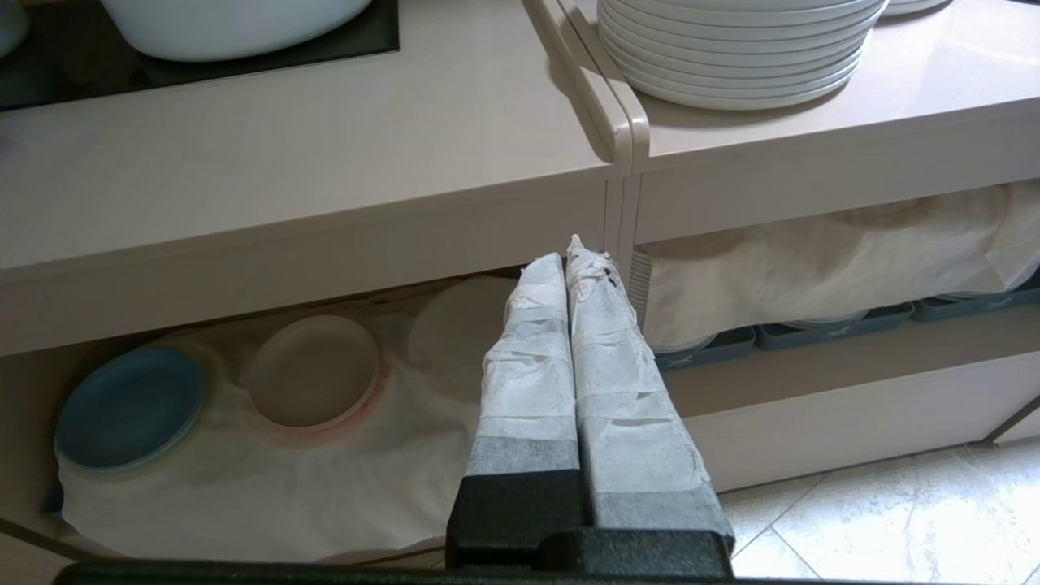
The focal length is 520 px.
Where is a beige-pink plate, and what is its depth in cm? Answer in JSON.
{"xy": [312, 373], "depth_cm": 79.8}
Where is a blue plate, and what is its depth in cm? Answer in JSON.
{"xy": [129, 409], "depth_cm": 77.6}
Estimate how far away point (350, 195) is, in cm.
40.8
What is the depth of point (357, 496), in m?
0.756
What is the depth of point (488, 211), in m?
0.422
